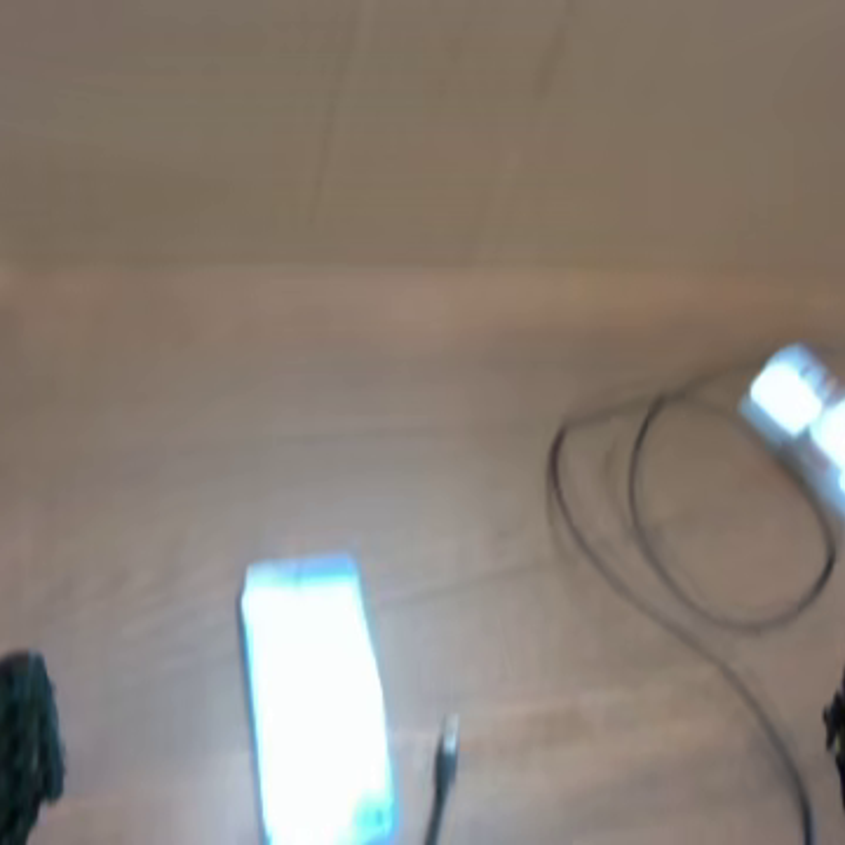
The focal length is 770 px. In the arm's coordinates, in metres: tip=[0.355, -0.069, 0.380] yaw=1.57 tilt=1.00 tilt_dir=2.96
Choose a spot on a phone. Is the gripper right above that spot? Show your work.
Phone: at (315, 702)
Going straight down, the gripper lands at: (227, 815)
Offset right in the picture ≈ 0.043 m
Offset up in the picture ≈ 0.062 m
Picture right, in the arm's axes = (cos(yaw), sin(yaw)) = (cos(1.57), sin(1.57)) = (0.001, 1.000)
Picture up, in the arm's axes = (-sin(yaw), cos(yaw)) = (-1.000, 0.001)
Move = offset right × picture right + offset up × picture up = 0.043 × (0.001, 1.000) + 0.062 × (-1.000, 0.001) = (-0.062, 0.043) m
New position = tip + move = (0.355, -0.069) + (-0.062, 0.043) = (0.293, -0.026) m
Length of the move = √((-0.062)² + 0.043²) = 0.075 m
Lined up (within 0.02 m)? 0.075 ≥ 0.02, so no
